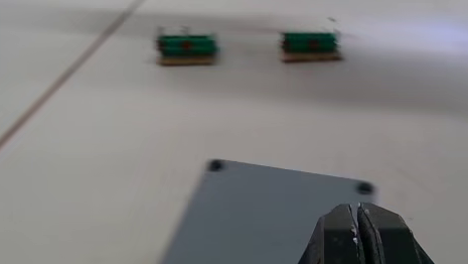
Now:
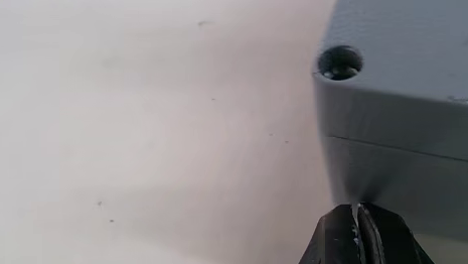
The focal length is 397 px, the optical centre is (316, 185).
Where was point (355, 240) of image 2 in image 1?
on the gripper
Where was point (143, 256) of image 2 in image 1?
out of view
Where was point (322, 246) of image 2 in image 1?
on the gripper
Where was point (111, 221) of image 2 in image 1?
out of view
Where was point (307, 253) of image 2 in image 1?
on the gripper
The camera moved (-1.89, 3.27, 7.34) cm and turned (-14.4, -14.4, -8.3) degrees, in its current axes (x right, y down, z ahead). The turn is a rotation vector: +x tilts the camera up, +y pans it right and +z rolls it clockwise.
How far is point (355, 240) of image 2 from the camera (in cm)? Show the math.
Match in image 1: it moves with the camera, so can't triangulate
Estimated depth ≈ 7.8 cm
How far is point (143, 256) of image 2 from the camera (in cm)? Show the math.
Match in image 1: out of view, so can't triangulate
Estimated depth ≈ 11.1 cm
